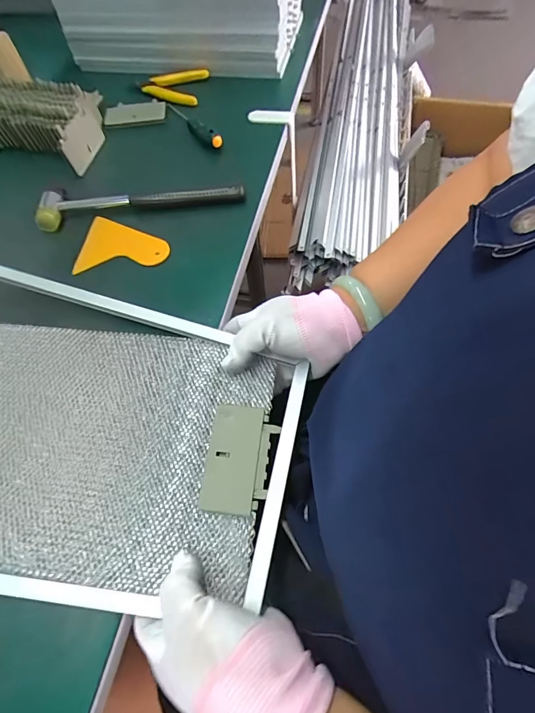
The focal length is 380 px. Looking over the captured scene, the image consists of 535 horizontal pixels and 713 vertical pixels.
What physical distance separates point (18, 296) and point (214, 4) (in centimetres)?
46.2

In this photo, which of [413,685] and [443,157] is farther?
[443,157]

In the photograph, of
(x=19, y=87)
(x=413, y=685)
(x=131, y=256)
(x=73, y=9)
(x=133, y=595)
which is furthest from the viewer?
(x=73, y=9)

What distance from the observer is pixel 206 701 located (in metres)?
0.198

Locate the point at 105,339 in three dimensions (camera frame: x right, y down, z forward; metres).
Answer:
(-0.153, -0.016, 0.357)

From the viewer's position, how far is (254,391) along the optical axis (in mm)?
332

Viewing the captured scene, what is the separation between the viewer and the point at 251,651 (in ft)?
0.680

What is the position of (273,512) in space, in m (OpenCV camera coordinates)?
(0.004, 0.115, 0.279)

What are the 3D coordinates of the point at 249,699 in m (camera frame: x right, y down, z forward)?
(-0.009, 0.175, 0.193)

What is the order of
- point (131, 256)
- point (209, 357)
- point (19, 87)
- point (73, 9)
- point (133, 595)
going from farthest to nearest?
point (73, 9) > point (19, 87) > point (131, 256) > point (209, 357) > point (133, 595)

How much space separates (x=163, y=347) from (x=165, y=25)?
52.3 centimetres

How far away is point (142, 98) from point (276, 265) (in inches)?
31.17

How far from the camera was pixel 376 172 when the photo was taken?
0.665 meters

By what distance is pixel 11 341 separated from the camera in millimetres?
364

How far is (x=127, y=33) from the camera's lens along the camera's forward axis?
586 mm

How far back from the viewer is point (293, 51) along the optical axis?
0.594 meters

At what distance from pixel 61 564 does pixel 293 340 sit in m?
0.234

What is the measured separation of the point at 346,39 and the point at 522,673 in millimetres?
1090

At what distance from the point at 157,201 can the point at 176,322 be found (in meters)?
0.176

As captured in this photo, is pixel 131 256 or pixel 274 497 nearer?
pixel 274 497

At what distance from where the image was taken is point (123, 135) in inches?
21.88

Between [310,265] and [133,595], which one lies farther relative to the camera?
[310,265]

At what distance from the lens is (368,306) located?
0.322 m
